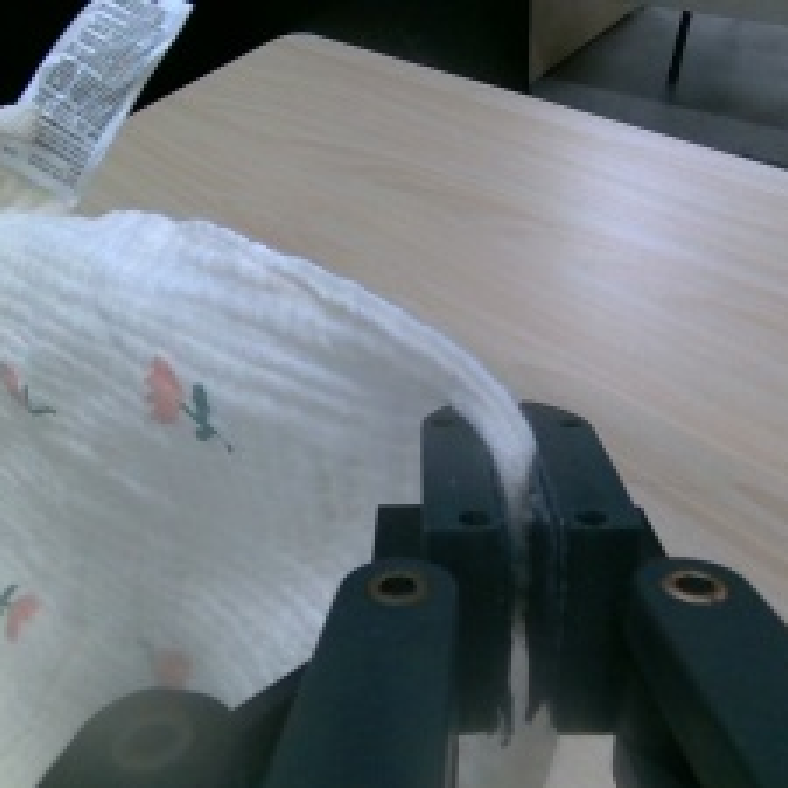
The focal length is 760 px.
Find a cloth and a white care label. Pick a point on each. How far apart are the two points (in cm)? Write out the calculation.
Cloth: at (190, 390), depth: about 17.0 cm
White care label: at (106, 54), depth: about 23.0 cm
Offset in the image plane: about 11.5 cm
Depth offset = 23.0 - 17.0 = 6.0 cm
Distance = sqrt(offset in the image plane^2 + depth offset^2) = sqrt(11.5^2 + 6.0^2) = 13.0 cm
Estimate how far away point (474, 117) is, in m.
0.459
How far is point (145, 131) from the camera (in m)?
0.539
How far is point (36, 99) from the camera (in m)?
0.234
